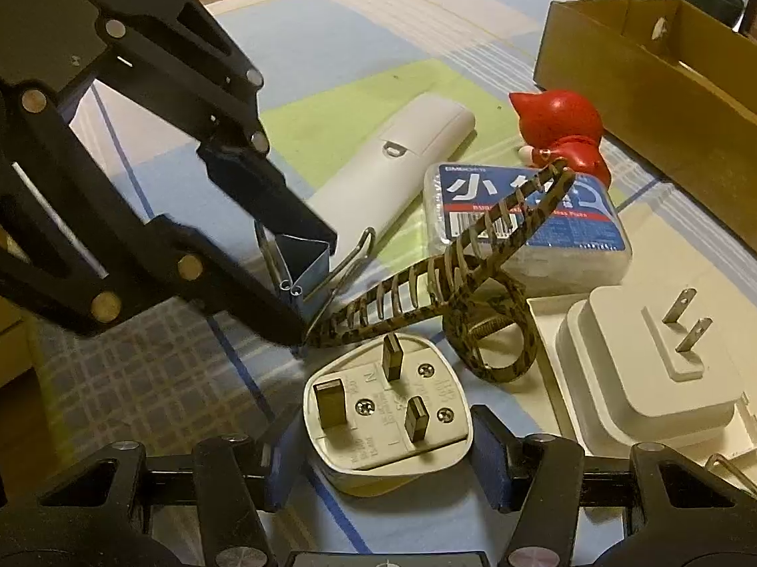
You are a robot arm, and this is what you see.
Question: Moving the cardboard box near (697, 98) toward the adapter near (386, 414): up or down, as seen in the picture?
Answer: Down

Question: I need the cardboard box near (697, 98) at the adapter. Do I move it left or right in the picture?
Answer: Left

Question: When the adapter is moved over to the cardboard box near (697, 98), does it end up farther from the camera or closer to it?
Answer: Farther

Question: Is the width of the adapter over 1 inch? Write 1 for yes and 0 for no.
Answer: 1

